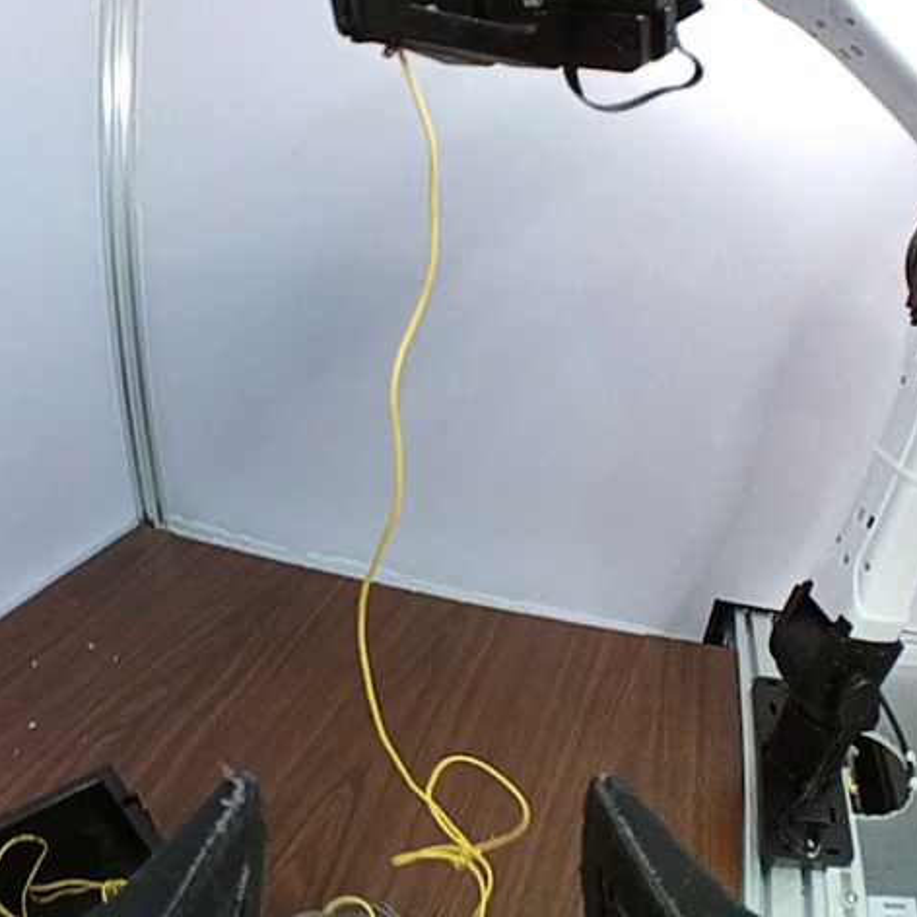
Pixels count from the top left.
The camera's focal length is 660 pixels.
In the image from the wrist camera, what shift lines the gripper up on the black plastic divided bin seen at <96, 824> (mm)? left: 195 mm / down: 239 mm
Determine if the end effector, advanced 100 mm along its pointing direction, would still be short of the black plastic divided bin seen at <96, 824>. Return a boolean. true
